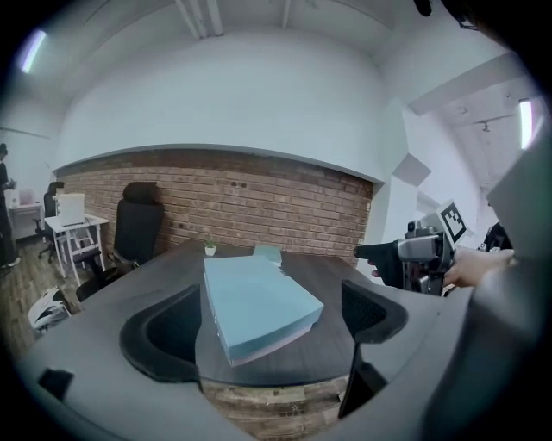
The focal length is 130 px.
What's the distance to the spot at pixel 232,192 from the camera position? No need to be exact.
0.90 m, roughly.
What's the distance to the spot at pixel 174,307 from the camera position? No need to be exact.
0.06 m, roughly.
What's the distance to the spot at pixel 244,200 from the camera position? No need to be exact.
0.92 m, roughly.
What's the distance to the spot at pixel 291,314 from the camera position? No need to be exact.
0.25 m, roughly.
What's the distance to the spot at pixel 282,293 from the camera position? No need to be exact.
0.32 m, roughly.
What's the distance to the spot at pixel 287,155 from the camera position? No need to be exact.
0.80 m, roughly.
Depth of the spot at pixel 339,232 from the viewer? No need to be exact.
It's 1.01 m away.
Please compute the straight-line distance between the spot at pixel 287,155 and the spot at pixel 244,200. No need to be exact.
Approximately 0.43 m.
